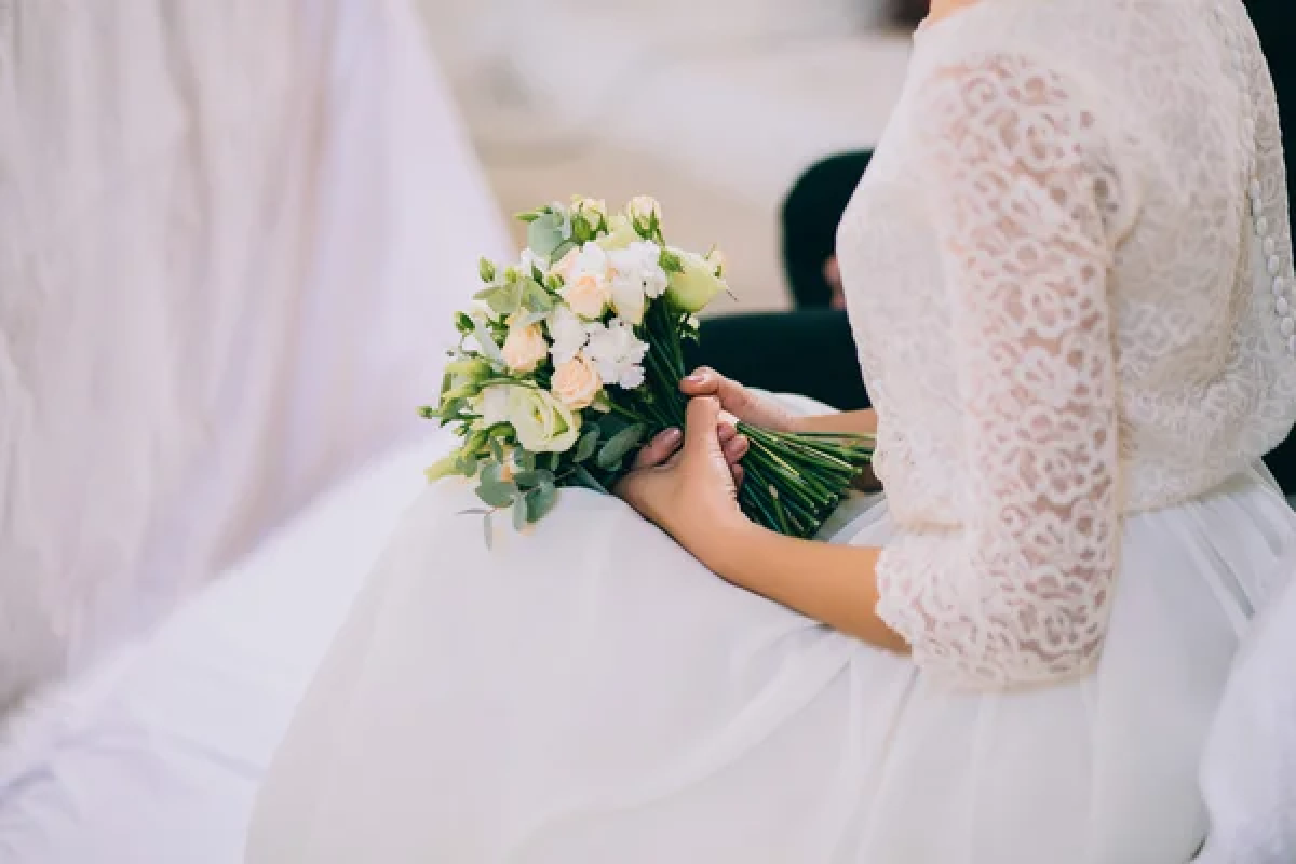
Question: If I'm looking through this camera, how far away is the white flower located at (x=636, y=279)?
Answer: 115.5 cm

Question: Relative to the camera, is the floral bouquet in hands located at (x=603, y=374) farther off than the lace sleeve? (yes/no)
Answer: yes

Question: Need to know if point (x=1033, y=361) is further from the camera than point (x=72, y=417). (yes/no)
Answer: no

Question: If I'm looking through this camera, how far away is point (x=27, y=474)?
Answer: 140.7 cm

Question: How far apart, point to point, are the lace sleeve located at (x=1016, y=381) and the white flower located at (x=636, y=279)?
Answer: 30.0 cm

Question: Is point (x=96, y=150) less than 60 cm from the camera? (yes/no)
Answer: no

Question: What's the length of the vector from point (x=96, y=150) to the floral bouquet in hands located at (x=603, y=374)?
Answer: 50.7 cm

